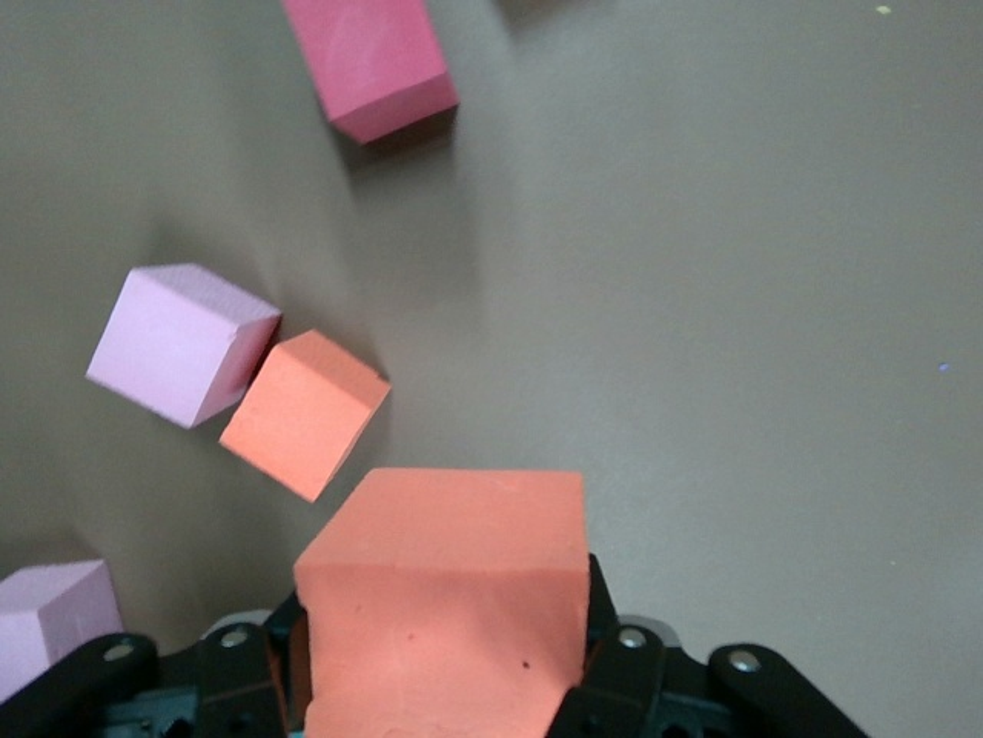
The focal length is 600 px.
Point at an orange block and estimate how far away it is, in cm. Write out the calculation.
Position in the image: (446, 583)
Opposite edges: (303, 603), (587, 603)
Size in pixels = 587 - 303 = 284 px
True size ≈ 5.9 cm
Distance = focal length × true size / size in pixels = 600 × 5.9 / 284 = 12.5 cm
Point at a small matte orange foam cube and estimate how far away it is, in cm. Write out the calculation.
Position in the image: (301, 415)
Opposite edges: (265, 471), (343, 351)
Size in pixels = √((343 - 265)² + (471 - 351)²) = 143 px
True size ≈ 7.9 cm
Distance = focal length × true size / size in pixels = 600 × 7.9 / 143 = 33.1 cm
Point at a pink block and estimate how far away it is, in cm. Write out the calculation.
Position in the image: (374, 54)
Opposite edges: (313, 76), (431, 29)
Size in pixels = √((431 - 313)² + (76 - 29)²) = 127 px
True size ≈ 5.8 cm
Distance = focal length × true size / size in pixels = 600 × 5.8 / 127 = 27.4 cm
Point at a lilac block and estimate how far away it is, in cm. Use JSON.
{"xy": [186, 337], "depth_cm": 30.0}
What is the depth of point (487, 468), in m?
0.37
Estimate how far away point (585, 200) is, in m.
0.34
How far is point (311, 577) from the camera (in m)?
0.12
